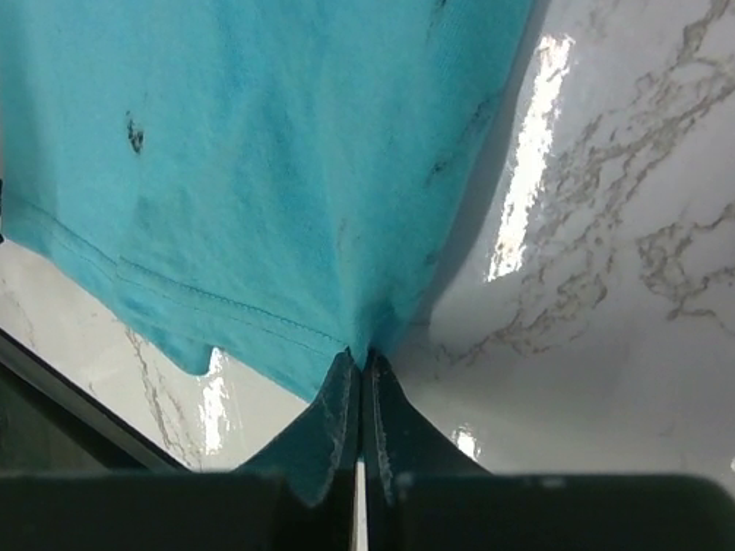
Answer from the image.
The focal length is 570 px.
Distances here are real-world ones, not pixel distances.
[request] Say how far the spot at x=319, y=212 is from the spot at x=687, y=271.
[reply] 0.083m
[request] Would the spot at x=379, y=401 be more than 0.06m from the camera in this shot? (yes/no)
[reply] yes
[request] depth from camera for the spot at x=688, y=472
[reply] 0.112m
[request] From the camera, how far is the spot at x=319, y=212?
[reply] 0.144m
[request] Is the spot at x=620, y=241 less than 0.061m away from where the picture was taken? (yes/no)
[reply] no
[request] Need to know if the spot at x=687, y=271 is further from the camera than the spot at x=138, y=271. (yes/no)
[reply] no
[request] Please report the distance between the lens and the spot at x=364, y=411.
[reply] 0.106m
